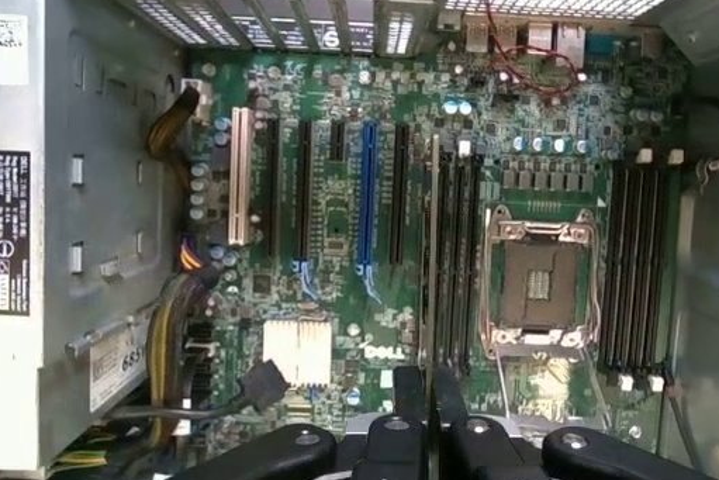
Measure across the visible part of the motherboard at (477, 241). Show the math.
Physical span ≈ 31.6 cm
Edge pixels: (183, 245), (671, 240)
Span in pixels = √((671 - 183)² + (245 - 240)²) = 488 px
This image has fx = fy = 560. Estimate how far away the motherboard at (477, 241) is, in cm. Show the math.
Depth = focal length · physical span / span in pixels = 560 · 31.6 / 488 = 36.3 cm
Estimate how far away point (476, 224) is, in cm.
36.3
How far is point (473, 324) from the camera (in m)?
0.372
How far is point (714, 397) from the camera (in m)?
0.333
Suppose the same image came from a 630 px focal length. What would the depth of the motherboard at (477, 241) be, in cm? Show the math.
Depth = focal length · physical span / span in pixels = 630 · 31.6 / 488 = 40.8 cm
